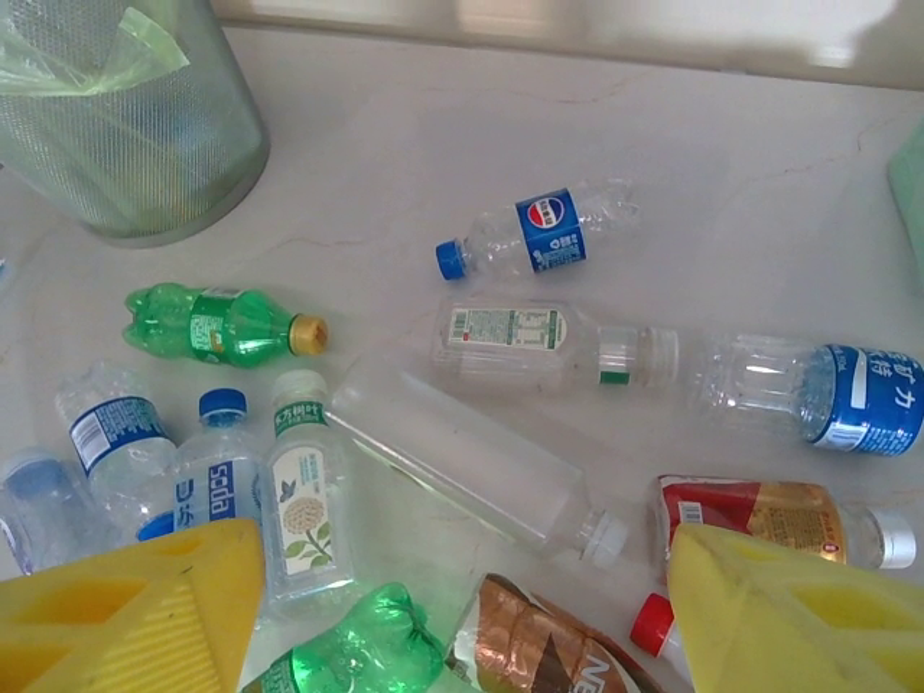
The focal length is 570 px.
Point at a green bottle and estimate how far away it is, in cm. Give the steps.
Location: (217, 325)
Opposite edges: (133, 318), (327, 336)
Apparent span = sqrt((327 - 133)**2 + (336 - 318)**2) = 195 px
Real span ~ 15.4 cm
Depth = focal length * real span / apparent span = 570 * 15.4 / 195 = 45.0 cm
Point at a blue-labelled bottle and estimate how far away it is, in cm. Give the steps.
Location: (553, 230)
Opposite edges: (439, 266), (631, 205)
Apparent span = sqrt((631 - 439)**2 + (266 - 205)**2) = 201 px
Real span ~ 15.2 cm
Depth = focal length * real span / apparent span = 570 * 15.2 / 201 = 43.1 cm
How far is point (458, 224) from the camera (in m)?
0.502
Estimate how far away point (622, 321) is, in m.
0.431
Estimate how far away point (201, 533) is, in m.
0.085
